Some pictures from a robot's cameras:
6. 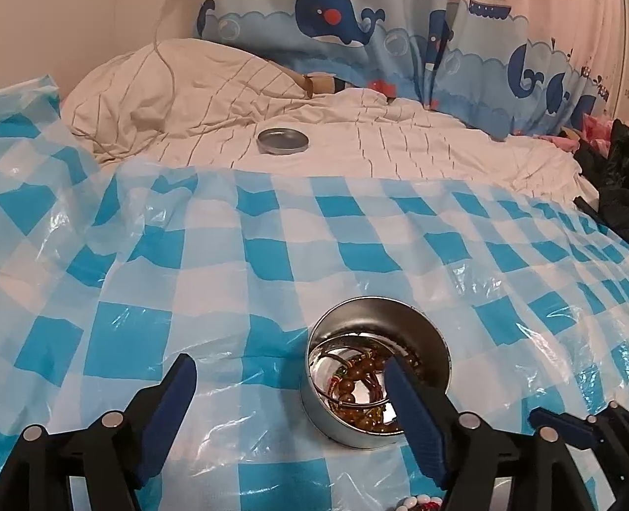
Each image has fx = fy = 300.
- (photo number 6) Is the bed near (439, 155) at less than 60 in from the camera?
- yes
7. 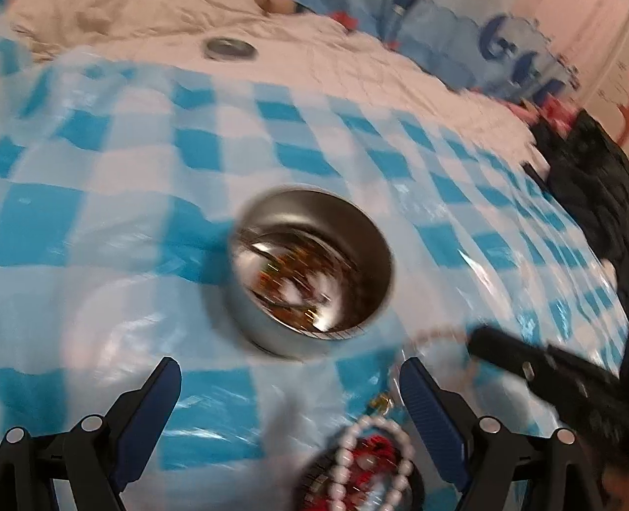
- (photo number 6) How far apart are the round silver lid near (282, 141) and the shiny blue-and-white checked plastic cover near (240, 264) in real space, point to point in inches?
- 15.9 in
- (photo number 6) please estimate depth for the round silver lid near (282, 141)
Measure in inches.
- 22.7 in
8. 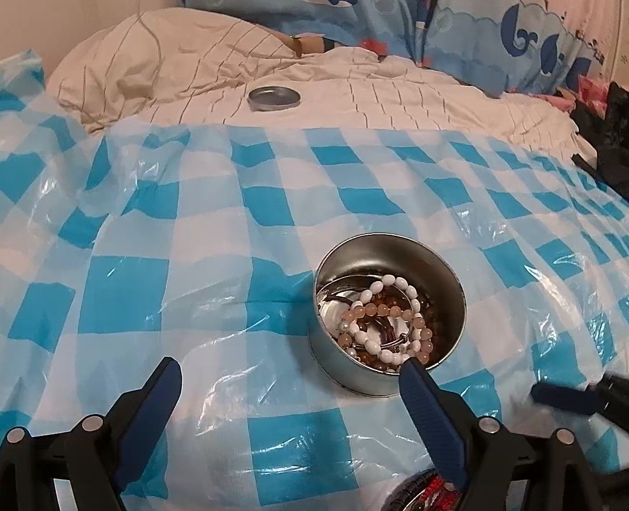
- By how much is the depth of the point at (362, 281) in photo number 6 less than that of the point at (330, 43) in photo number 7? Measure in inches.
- 13.9 in
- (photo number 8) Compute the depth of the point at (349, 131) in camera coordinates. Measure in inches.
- 17.5 in
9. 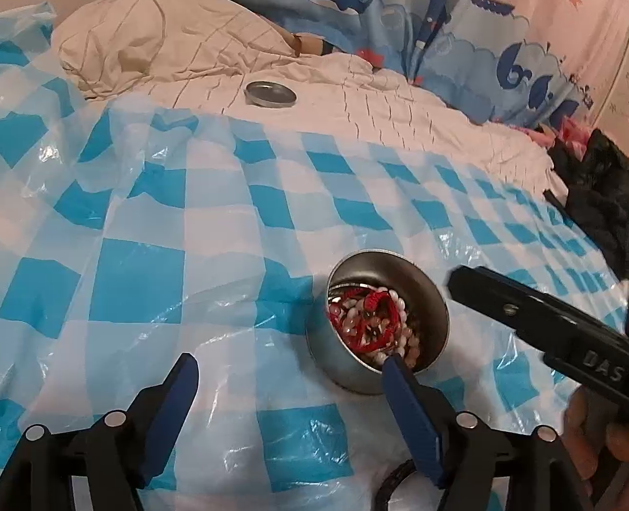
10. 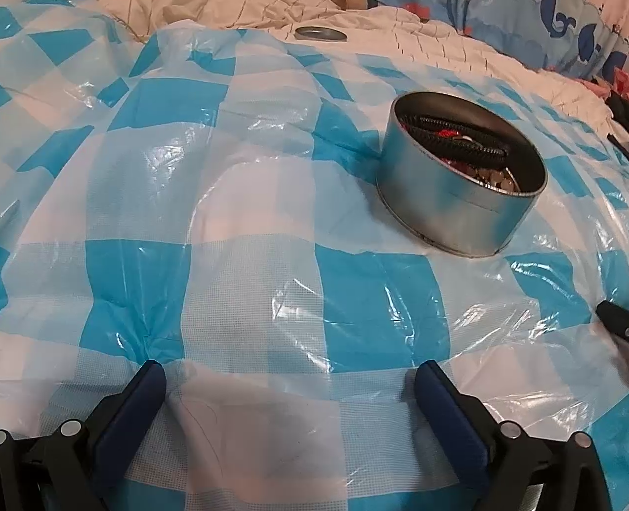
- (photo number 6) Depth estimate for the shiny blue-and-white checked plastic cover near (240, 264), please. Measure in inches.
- 9.8 in
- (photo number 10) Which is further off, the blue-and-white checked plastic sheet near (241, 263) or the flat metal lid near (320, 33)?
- the flat metal lid
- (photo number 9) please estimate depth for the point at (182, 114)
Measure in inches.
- 11.8 in
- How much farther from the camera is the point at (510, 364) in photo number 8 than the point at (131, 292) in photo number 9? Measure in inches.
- 1.4 in
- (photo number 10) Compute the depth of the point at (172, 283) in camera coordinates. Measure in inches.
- 4.5 in
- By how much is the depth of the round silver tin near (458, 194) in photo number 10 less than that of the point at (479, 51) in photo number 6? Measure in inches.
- 23.0 in
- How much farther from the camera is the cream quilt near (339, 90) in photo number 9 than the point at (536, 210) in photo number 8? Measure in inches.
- 11.7 in
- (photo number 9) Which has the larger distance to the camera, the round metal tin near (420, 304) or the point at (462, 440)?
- the round metal tin near (420, 304)
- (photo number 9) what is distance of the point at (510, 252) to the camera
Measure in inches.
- 15.3 in
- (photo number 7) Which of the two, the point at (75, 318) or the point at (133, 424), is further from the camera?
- the point at (75, 318)
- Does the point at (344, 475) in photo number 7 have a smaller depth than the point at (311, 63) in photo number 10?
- yes
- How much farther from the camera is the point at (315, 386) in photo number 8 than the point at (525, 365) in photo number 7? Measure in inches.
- 2.1 in
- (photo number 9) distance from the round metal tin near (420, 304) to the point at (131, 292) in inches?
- 8.3 in
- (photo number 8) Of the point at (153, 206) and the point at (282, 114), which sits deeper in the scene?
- the point at (282, 114)
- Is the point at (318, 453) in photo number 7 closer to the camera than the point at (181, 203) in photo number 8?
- yes
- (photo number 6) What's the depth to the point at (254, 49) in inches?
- 31.4 in
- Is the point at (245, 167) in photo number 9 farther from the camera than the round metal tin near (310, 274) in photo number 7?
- yes
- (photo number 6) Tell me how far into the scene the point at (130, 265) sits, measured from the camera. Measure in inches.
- 8.5 in
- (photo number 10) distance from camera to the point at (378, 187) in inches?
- 6.8 in
